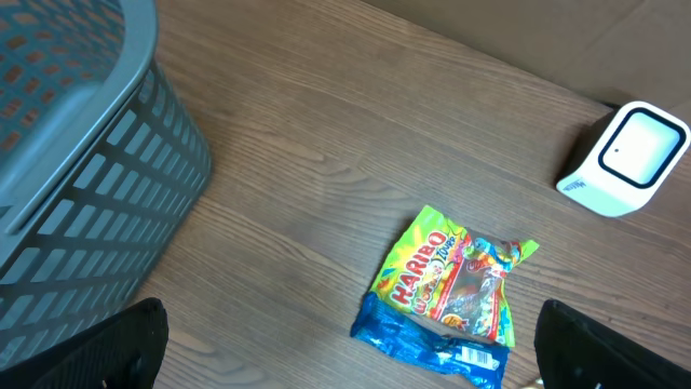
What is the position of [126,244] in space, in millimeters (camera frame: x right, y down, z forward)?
(-208, 47, 330)

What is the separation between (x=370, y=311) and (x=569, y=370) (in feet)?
1.194

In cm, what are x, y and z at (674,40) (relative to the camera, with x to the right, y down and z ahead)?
(37.1, -17.5, 39.5)

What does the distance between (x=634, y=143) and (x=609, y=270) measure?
0.169 m

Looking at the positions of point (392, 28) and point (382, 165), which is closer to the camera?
point (382, 165)

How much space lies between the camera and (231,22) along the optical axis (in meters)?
0.531

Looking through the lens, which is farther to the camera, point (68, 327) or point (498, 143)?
point (498, 143)

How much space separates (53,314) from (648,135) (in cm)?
63.7

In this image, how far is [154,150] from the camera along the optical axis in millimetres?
293

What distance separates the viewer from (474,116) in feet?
1.660

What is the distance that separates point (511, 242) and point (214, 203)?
0.400 metres

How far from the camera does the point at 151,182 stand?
12.32 inches

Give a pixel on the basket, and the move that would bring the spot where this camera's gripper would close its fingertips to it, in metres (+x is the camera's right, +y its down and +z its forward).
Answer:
[75, 162], offset (-0.154, -0.052, 0.103)

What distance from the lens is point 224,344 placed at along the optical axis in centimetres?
43.3

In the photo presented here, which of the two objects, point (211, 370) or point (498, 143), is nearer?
point (211, 370)

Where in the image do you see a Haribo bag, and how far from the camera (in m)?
[459, 292], 0.421 m

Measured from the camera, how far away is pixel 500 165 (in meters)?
0.490

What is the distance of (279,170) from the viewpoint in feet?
1.582

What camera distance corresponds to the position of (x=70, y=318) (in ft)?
1.011
